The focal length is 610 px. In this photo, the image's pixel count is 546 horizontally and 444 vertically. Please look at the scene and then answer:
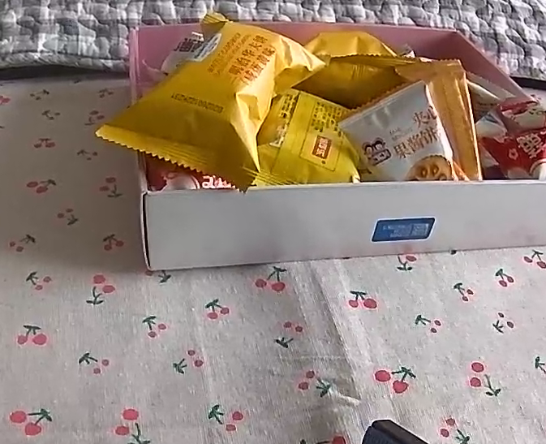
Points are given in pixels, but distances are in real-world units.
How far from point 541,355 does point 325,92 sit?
7.46 inches

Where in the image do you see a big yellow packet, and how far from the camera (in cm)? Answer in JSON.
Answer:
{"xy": [211, 93], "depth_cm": 26.3}

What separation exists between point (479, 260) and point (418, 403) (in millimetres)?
105

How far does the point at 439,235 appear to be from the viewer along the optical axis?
30.8 centimetres

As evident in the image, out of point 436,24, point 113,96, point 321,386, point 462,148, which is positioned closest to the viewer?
point 321,386

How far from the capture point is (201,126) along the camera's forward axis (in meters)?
0.262

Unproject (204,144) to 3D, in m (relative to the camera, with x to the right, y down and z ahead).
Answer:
(-0.029, -0.034, 0.264)

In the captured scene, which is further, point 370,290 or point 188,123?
point 370,290

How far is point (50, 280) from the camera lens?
0.283m

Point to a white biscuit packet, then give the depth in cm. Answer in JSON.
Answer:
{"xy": [401, 138], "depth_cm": 29.7}

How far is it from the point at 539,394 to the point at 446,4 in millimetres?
347

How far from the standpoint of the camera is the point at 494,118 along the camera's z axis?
0.345m

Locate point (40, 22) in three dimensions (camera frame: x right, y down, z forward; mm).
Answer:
(-174, -159, 429)

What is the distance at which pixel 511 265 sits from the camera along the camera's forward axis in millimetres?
317

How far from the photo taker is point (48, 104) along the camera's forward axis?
16.09 inches

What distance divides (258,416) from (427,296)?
0.107 m

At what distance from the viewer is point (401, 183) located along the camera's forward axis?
0.927ft

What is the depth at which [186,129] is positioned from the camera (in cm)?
26.5

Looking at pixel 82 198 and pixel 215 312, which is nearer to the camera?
pixel 215 312
